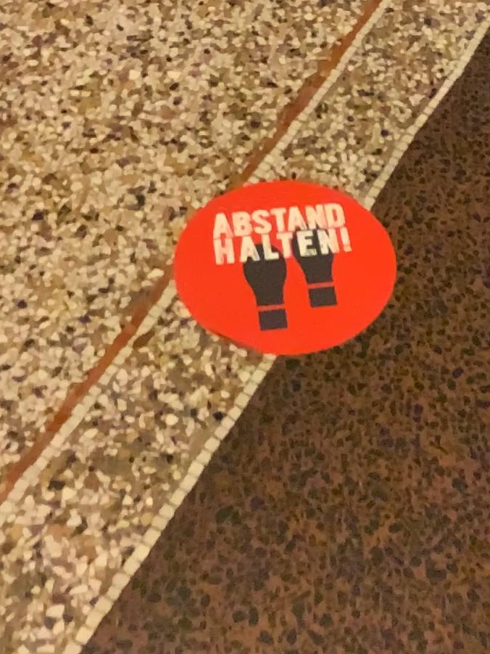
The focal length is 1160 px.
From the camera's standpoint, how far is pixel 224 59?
1799 mm

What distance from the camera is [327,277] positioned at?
5.04 ft

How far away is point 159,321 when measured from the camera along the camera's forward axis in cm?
151

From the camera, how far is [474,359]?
1453mm

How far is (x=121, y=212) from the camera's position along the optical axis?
1619mm

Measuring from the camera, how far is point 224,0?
1.88 metres

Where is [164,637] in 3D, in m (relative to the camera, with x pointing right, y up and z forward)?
(-0.08, -0.32, 1.26)

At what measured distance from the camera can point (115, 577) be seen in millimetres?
1307

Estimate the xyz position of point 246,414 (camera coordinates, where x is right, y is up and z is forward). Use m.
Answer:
(0.00, -0.10, 1.43)

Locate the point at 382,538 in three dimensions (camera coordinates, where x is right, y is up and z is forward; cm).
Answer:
(15, -24, 132)

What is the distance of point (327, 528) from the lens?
1332 millimetres

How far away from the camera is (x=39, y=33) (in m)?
1.84
